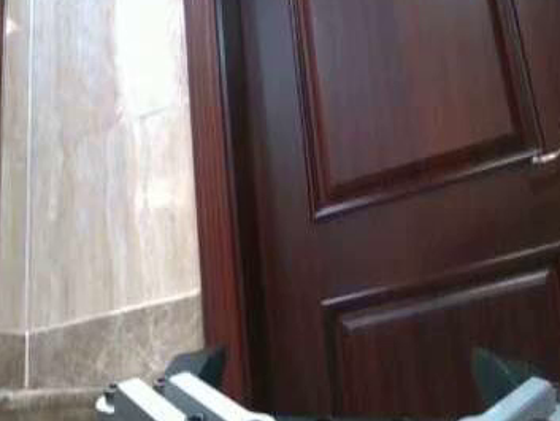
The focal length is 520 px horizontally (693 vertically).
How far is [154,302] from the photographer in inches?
39.16

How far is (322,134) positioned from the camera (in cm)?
106.7

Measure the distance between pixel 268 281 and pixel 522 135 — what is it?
0.534 metres

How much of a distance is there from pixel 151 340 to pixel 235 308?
170 millimetres

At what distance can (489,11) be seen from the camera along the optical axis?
0.997 metres

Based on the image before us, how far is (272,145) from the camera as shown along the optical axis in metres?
1.098

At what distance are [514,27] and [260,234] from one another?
0.593m

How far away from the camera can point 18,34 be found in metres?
1.216

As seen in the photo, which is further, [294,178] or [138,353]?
[294,178]

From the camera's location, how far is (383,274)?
977 millimetres

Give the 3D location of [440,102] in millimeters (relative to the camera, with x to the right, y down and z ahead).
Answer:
(320, -162, 999)

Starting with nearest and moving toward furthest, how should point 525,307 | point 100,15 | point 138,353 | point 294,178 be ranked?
1. point 525,307
2. point 138,353
3. point 294,178
4. point 100,15

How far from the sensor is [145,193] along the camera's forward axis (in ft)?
3.469

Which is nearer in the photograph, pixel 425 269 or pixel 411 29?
pixel 425 269

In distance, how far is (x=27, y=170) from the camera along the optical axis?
1158 millimetres

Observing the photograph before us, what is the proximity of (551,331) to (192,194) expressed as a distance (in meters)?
0.684

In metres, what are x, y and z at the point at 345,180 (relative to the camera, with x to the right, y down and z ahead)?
(0.133, -0.047, 1.035)

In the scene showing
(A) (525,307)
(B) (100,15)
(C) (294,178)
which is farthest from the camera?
(B) (100,15)

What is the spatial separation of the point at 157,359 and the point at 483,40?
2.537 ft

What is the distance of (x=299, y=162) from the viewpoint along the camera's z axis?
1072 mm

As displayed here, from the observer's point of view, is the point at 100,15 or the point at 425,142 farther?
the point at 100,15

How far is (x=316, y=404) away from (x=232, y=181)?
35.1 centimetres

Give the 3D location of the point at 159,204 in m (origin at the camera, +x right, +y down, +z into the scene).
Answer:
(-0.235, -0.011, 1.042)
